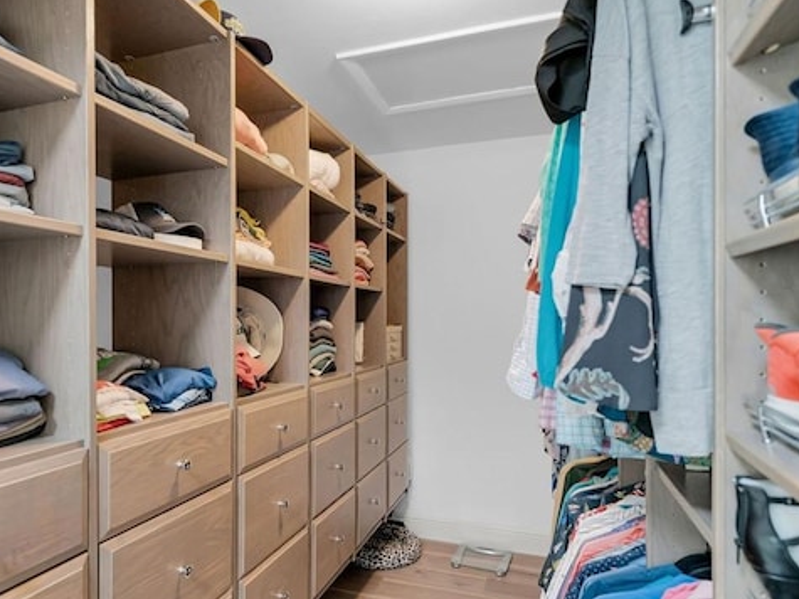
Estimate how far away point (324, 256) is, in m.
2.033
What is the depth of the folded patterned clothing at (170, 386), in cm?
122.5
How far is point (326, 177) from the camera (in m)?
2.008
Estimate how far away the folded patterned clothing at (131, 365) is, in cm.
120.1
